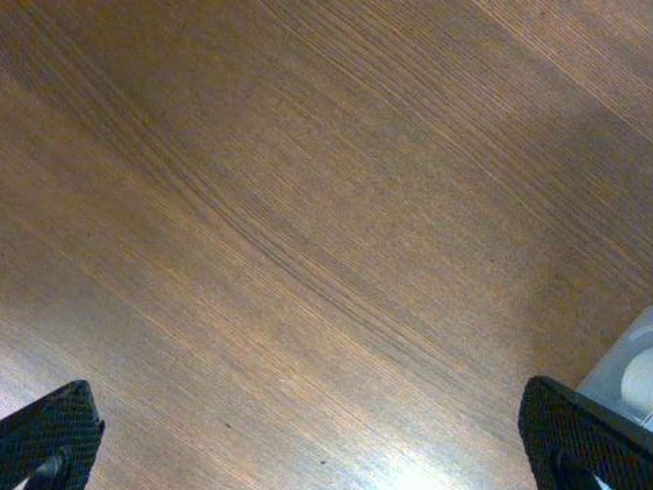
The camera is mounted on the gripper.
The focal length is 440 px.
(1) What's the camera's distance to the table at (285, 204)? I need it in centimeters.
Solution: 37.1 centimeters.
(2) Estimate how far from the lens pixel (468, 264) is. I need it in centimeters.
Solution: 37.4 centimeters.
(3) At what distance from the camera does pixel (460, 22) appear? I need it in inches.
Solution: 14.1 inches.
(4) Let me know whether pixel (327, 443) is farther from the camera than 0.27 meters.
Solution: Yes.
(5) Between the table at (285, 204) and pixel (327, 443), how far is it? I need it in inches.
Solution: 8.4 inches.
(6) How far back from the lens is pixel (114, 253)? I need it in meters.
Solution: 0.377 meters.
